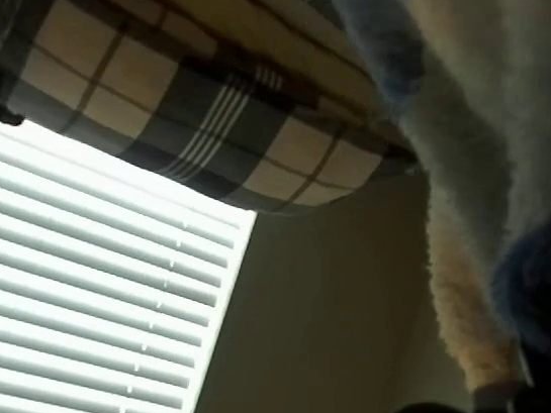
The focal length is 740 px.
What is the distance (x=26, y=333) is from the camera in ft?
4.48

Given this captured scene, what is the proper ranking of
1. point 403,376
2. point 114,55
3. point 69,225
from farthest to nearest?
1. point 403,376
2. point 69,225
3. point 114,55

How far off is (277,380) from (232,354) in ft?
0.40

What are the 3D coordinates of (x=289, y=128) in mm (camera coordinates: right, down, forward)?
(22, -109, 1072)

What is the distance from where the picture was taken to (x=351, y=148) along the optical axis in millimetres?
1089

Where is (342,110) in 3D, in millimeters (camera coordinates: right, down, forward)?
(98, -139, 1094)

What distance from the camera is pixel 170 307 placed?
4.834ft

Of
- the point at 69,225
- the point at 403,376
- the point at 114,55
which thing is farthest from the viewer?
the point at 403,376

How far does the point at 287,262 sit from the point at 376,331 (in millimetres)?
279

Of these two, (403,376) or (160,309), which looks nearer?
(160,309)

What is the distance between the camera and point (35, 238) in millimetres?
1391

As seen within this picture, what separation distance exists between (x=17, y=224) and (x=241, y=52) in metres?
0.56

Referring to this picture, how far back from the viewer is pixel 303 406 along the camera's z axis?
1611 mm

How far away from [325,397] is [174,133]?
799mm

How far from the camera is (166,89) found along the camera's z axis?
3.391ft

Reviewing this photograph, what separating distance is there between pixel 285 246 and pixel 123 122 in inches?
24.63

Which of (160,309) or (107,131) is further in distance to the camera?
(160,309)

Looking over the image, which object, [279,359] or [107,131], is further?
[279,359]

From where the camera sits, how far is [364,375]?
1.68 meters

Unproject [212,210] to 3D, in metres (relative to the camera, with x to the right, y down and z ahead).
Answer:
(-0.119, 0.010, 1.532)

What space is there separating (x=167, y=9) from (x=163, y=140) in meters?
0.18

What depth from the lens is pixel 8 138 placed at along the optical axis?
54.84 inches

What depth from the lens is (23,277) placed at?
54.09 inches
